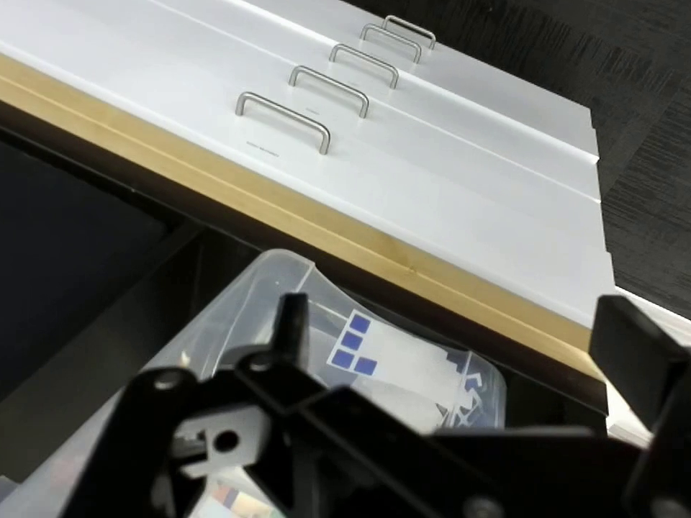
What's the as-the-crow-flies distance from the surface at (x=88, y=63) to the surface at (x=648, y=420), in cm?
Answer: 61.5 centimeters
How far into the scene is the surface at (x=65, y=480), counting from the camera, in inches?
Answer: 10.6 inches
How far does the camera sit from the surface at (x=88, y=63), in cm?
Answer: 57.0 centimeters
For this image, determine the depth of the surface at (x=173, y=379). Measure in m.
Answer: 0.107 meters
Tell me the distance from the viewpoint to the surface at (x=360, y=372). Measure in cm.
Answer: 40.6 centimeters
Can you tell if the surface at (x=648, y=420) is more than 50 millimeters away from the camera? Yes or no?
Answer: Yes
